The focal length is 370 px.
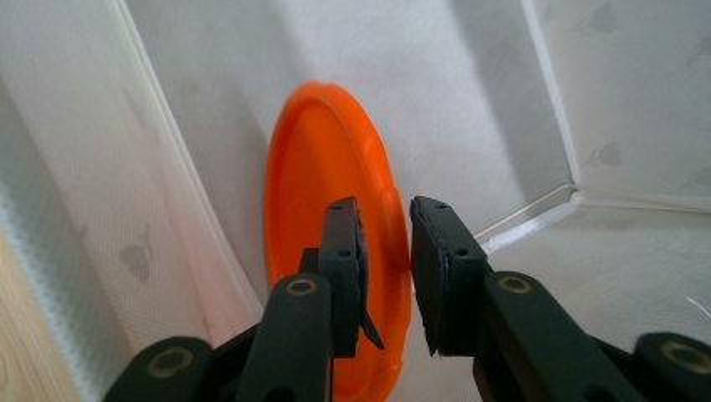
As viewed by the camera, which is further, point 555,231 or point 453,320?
point 555,231

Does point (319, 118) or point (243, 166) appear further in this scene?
point (243, 166)

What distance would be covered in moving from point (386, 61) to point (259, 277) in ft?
0.574

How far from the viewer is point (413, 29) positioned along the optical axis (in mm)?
259

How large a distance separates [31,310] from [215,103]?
0.547 feet

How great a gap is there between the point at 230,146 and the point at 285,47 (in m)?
0.075

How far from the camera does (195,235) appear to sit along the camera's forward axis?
232 millimetres

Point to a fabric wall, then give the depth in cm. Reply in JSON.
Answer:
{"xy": [168, 108], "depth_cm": 22.6}

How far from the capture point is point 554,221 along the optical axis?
289 mm

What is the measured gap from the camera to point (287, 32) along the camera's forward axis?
9.45 inches

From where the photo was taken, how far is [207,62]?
0.230 metres

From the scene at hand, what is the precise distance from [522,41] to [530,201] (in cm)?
12.5

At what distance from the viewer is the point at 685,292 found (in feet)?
0.615

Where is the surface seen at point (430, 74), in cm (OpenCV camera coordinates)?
(5.5, -9.3, 26.5)

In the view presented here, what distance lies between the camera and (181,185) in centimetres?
22.8

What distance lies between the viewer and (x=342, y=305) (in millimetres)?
78

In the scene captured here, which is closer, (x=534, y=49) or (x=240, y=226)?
(x=240, y=226)

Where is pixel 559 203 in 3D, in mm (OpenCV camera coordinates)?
(168, 1, 296)

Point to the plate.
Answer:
[322, 193]
